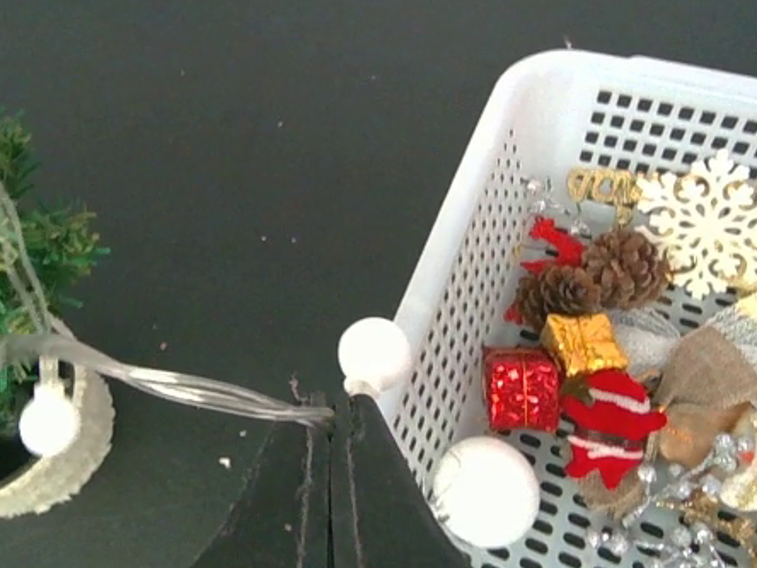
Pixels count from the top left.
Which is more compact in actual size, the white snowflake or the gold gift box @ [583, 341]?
the gold gift box
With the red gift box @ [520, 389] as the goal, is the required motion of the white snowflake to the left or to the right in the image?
left
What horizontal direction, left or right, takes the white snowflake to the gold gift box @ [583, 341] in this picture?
left
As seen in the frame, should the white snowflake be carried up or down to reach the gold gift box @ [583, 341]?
down
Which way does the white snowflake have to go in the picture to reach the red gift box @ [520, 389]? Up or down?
down
